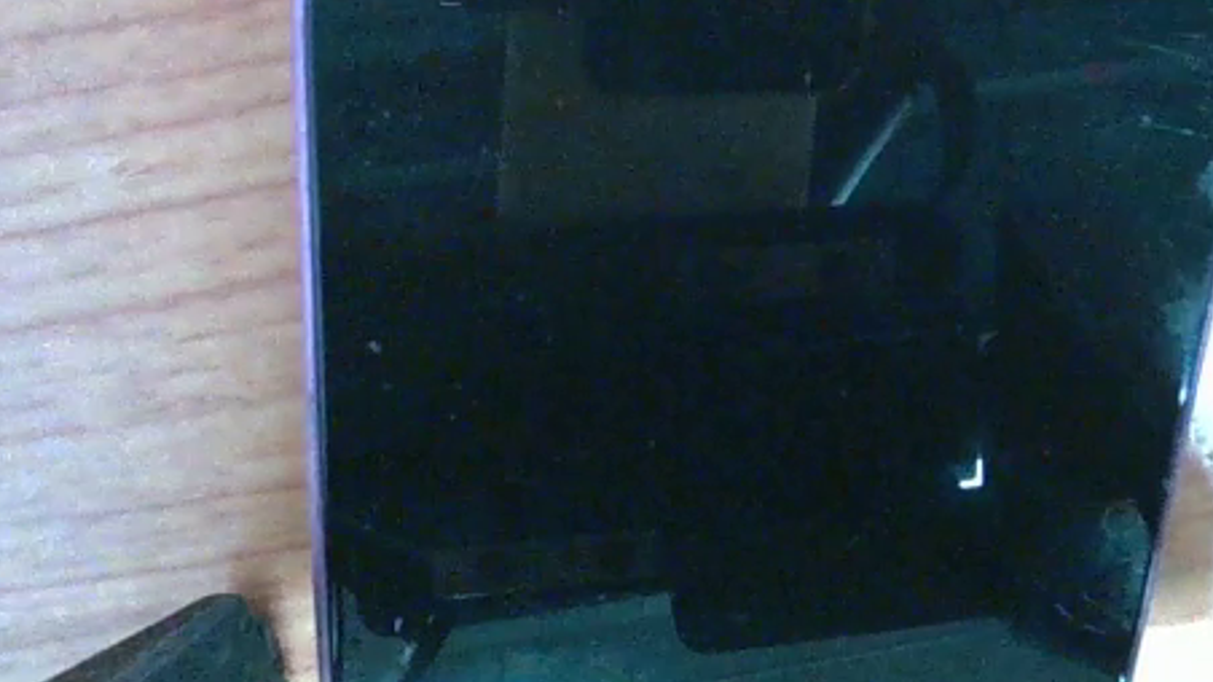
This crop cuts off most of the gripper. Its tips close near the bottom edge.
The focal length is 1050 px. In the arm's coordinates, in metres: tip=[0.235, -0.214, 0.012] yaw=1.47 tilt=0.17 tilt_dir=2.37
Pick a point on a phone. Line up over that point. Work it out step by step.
Phone: at (766, 210)
Spot straight below the gripper: (768, 658)
Gap right in the picture ≈ 0.000 m
Gap up in the picture ≈ 0.042 m
Picture right, in the arm's axes = (cos(yaw), sin(yaw)) = (cos(1.47), sin(1.47)) = (0.101, 0.995)
Picture up, in the arm's axes = (-sin(yaw), cos(yaw)) = (-0.995, 0.101)
Move = gap right * picture right + gap up * picture up = 0.000 * (0.101, 0.995) + 0.042 * (-0.995, 0.101) = (-0.042, 0.004) m
Goal = tip + move = (0.235, -0.214) + (-0.042, 0.004) = (0.193, -0.210) m
Distance to move = sqrt((-0.042)^2 + 0.004^2) = 0.042 m
Already lined up (within 0.02 m)? 0.042 >= 0.02, so no
